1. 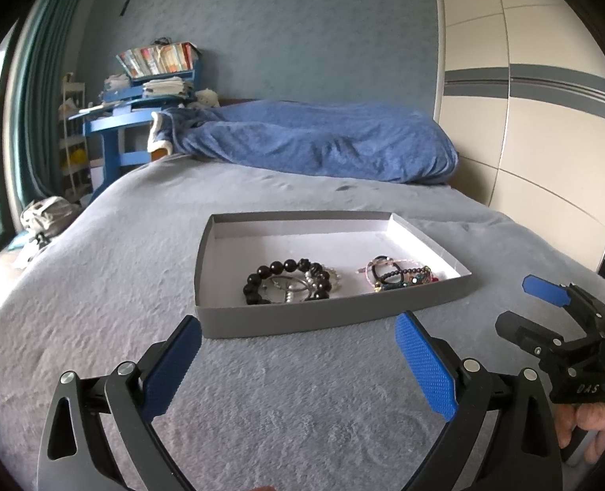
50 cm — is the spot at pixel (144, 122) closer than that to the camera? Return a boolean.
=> False
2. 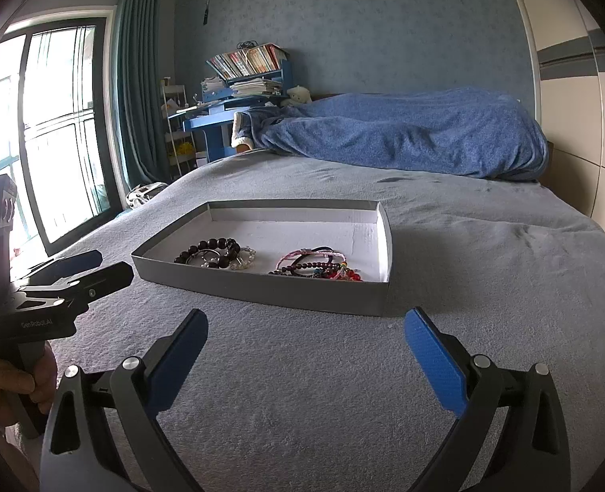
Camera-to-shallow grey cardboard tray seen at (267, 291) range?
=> Approx. 21.1 cm
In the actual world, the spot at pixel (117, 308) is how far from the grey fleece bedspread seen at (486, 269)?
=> Approx. 43.4 cm
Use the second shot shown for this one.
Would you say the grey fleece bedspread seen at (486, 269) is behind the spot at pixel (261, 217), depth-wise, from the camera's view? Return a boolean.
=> False
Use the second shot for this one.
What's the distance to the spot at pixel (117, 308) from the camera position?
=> Approx. 21.5 cm
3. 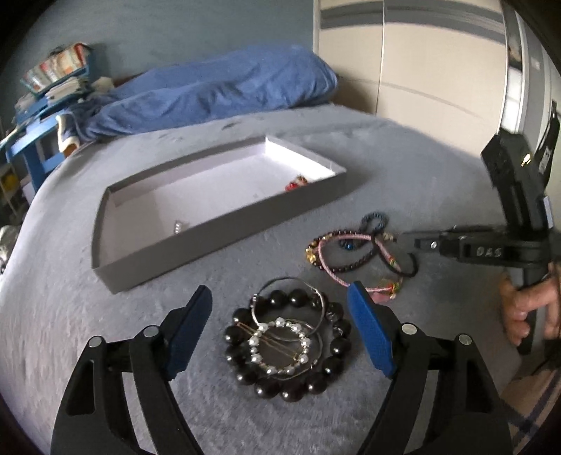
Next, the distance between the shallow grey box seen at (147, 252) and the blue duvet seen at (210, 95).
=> Approx. 90.4 cm
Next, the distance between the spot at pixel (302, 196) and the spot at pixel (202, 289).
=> Approx. 15.3 cm
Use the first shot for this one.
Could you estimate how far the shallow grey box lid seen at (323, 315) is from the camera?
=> Approx. 19.1 cm
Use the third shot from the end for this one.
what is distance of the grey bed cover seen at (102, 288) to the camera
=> Approx. 19.8 cm
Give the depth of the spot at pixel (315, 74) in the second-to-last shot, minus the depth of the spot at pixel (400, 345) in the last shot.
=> 143.3 cm
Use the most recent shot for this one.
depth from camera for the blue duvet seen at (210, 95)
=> Approx. 77.9 cm
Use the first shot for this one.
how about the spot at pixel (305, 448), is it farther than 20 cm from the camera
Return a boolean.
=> False
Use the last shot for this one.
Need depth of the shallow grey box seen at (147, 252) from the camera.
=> Approx. 15.0 cm
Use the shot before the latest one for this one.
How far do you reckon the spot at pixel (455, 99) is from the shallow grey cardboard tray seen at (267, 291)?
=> Approx. 117.1 cm
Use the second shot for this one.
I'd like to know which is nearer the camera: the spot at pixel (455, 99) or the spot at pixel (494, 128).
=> The spot at pixel (494, 128)
